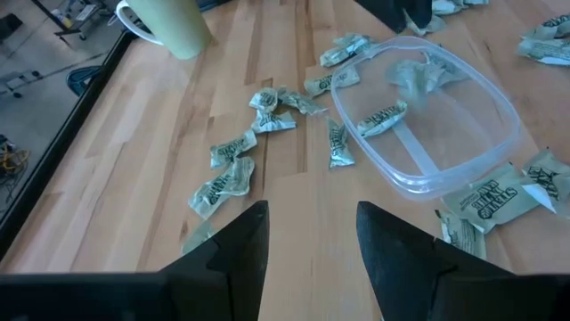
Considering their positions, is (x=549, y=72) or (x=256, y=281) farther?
(x=549, y=72)

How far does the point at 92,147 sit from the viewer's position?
43.1 centimetres

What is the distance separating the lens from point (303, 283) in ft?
0.694

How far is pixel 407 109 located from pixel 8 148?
3.401m

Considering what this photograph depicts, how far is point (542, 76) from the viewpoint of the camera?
9.28 inches

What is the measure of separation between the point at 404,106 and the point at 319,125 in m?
0.083

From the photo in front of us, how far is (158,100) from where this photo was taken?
440 mm

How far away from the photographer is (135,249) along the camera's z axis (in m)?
0.287

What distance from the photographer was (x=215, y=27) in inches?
20.30

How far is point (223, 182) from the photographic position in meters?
0.284

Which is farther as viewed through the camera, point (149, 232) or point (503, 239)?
point (149, 232)

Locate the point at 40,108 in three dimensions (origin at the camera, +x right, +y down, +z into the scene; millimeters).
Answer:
(-2390, -532, 2760)

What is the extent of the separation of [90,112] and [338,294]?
1.697ft

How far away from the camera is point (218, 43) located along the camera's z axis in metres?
0.475

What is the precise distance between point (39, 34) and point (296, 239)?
512.4 cm

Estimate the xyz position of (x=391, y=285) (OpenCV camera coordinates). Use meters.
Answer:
(0.028, 0.033, 0.078)

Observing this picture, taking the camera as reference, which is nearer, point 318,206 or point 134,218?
point 318,206

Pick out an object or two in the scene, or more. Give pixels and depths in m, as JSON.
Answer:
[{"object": "bin", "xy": [499, 99], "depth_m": 0.237}, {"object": "table", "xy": [268, 53], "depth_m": 0.404}]
